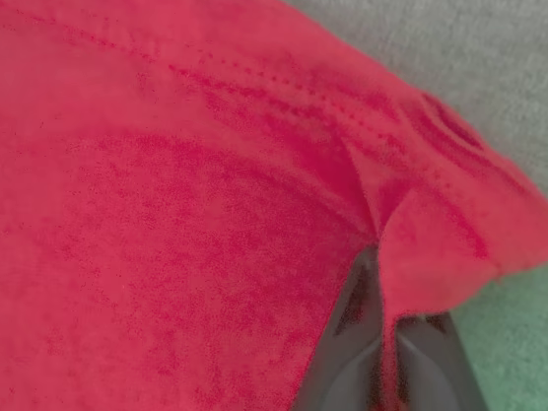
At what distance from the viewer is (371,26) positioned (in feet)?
0.350

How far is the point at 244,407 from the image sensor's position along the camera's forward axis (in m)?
0.114

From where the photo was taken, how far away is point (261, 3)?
0.108 m

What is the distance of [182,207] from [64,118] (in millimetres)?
35

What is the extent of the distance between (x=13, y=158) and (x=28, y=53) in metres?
0.025

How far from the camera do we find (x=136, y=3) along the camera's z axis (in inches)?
4.57

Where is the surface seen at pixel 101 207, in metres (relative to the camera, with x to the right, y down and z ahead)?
(-0.039, 0.000, 0.125)

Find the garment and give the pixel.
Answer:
(438, 234)

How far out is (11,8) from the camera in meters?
0.127

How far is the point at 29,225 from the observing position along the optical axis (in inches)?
5.11

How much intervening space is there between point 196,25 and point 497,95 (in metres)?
0.068

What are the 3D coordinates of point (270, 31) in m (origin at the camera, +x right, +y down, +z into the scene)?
(-0.001, -0.038, 0.106)

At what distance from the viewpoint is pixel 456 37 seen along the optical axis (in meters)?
0.101

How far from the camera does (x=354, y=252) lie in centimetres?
10.7

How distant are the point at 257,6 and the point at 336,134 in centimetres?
3.4
